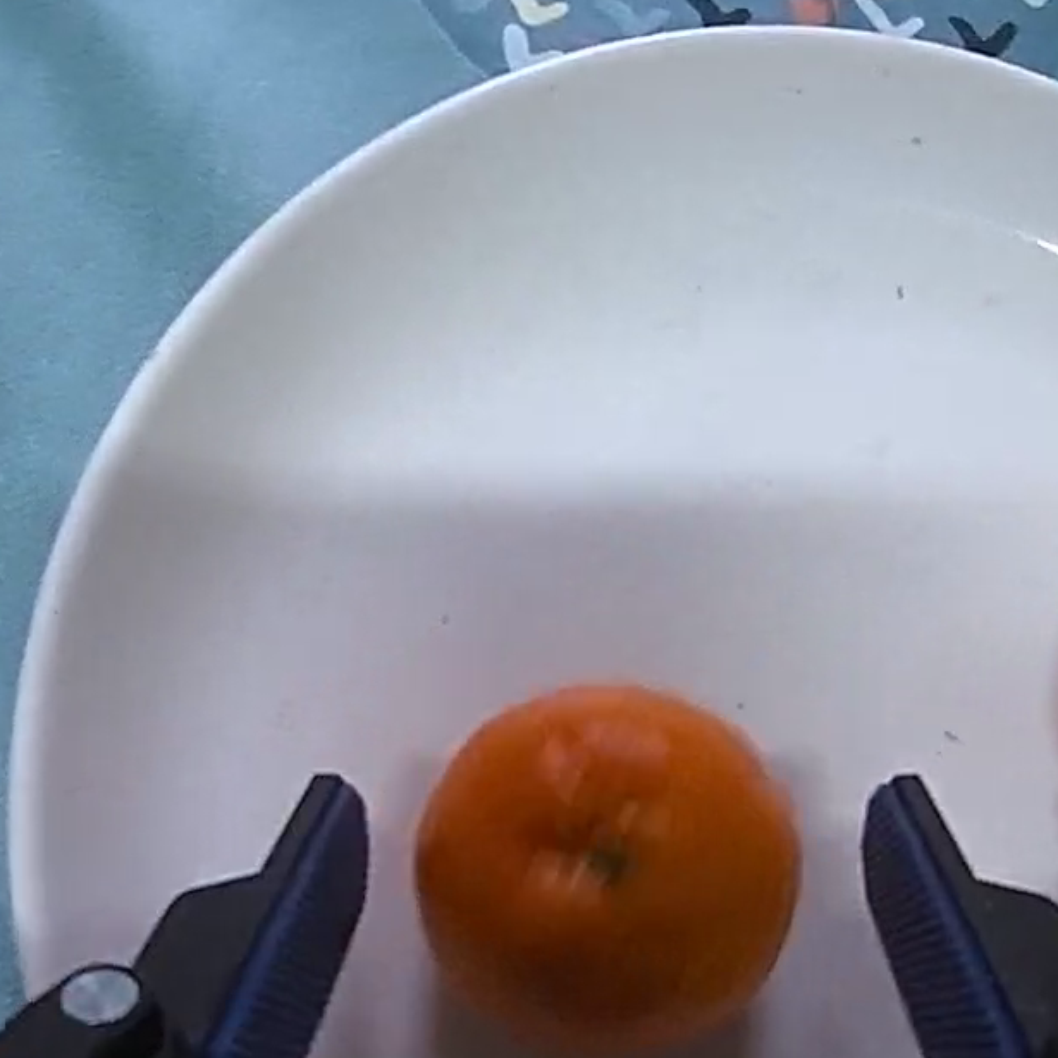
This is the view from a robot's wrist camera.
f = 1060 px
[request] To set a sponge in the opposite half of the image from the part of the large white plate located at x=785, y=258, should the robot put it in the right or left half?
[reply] left
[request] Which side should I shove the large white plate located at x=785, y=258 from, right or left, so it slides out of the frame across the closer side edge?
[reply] left
